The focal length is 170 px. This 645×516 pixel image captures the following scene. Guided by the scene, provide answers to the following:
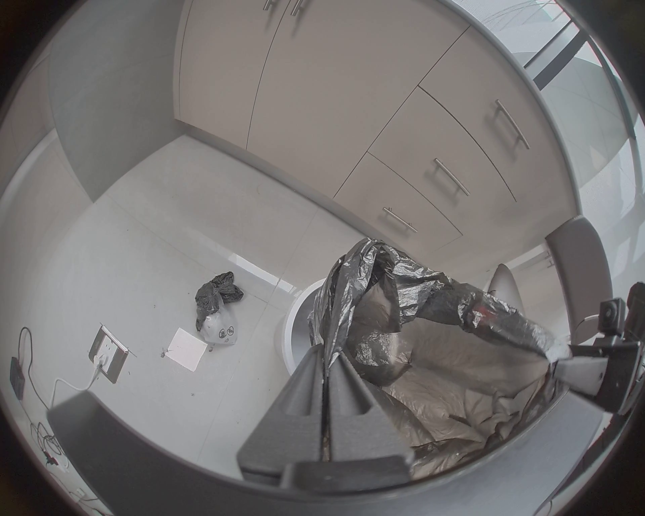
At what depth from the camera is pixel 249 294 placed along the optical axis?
18.82 inches

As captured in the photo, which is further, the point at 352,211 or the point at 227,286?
the point at 352,211

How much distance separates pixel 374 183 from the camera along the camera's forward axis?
0.516 m

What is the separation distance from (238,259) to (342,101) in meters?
0.533

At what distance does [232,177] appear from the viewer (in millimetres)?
613

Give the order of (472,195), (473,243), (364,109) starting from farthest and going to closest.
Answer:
(473,243), (472,195), (364,109)

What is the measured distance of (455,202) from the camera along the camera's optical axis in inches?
17.74

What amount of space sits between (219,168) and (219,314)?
584 mm

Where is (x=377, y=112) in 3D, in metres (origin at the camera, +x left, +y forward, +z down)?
(-0.137, 0.347, -0.367)

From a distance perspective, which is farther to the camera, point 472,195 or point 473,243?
point 473,243

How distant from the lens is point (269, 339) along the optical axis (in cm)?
45.0

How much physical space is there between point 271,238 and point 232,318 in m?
0.288

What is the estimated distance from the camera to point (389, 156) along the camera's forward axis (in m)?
0.429

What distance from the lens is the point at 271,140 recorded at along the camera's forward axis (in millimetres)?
497

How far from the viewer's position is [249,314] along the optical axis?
17.90 inches

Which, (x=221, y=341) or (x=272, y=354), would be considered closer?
(x=221, y=341)

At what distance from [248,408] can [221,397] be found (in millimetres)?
76

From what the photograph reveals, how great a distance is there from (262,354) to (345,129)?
658 millimetres

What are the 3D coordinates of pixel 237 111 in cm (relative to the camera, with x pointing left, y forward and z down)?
(27.8, 42.8, -48.4)

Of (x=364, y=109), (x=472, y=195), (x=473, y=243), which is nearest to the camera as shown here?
(x=364, y=109)

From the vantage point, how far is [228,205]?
1.837 ft

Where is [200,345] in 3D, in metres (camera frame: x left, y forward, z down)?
(0.317, 0.364, 0.225)

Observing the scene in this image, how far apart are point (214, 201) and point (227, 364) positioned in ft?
1.727
